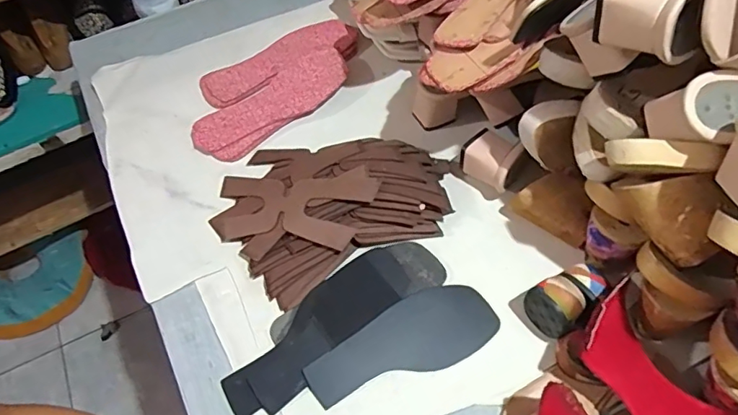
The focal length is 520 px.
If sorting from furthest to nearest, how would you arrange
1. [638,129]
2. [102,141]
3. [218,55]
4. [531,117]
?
[218,55] → [102,141] → [531,117] → [638,129]

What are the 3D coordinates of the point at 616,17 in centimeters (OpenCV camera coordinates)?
(19.4, -14.9, 40.7)

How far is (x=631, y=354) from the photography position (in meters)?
0.509

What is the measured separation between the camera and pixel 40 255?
1465mm

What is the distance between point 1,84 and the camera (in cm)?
95.8

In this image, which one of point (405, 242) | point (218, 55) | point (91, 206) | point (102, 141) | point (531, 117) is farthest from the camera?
point (91, 206)

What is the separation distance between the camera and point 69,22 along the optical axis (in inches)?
40.80

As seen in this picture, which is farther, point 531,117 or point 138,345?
point 138,345

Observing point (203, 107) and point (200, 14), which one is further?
point (200, 14)

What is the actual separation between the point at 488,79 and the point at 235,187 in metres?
0.340

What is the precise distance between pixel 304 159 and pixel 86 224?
97.0cm

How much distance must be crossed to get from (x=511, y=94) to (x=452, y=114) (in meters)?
0.088

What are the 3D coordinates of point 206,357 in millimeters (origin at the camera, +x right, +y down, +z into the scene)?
(-175, 161, 559)

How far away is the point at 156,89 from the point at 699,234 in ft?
2.351

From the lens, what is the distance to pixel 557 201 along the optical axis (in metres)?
0.598

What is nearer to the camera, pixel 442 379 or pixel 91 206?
pixel 442 379

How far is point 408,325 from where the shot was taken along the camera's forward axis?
57.0 centimetres

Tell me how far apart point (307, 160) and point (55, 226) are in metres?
1.009

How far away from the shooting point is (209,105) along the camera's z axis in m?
0.747

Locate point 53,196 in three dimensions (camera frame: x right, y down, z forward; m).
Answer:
(-0.902, -0.032, 1.447)

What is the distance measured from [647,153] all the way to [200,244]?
0.492 meters

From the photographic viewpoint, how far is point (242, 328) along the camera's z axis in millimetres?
578

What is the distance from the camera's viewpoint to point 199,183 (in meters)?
0.677
